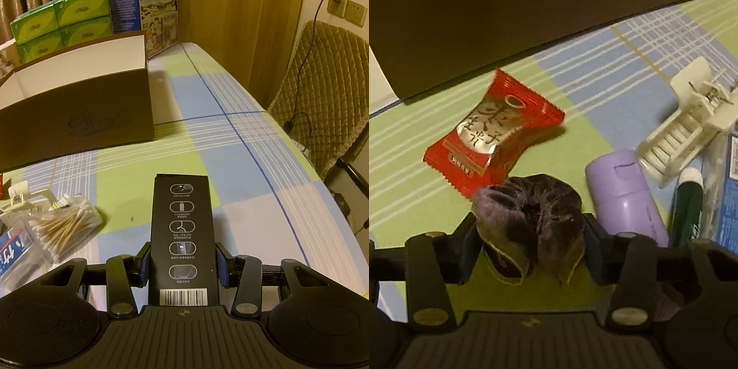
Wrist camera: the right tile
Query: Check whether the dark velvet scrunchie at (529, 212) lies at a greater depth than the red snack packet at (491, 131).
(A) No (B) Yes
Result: A
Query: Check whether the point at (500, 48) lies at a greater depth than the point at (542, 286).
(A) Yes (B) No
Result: A
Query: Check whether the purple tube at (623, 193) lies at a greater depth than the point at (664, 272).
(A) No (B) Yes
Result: B
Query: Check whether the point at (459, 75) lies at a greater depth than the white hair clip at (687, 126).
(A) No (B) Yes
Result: B
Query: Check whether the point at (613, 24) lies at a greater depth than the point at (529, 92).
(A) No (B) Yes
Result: B
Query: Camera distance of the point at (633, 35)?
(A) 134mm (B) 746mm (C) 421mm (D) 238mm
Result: D
